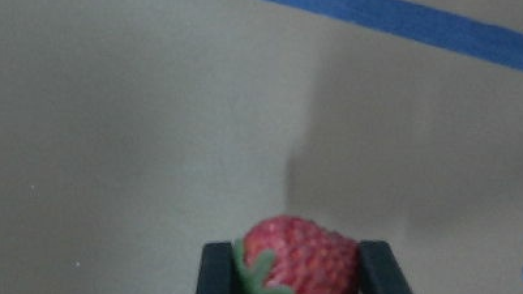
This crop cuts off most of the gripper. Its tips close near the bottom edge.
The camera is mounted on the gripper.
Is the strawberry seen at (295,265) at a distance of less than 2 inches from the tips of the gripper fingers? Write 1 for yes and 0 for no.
1
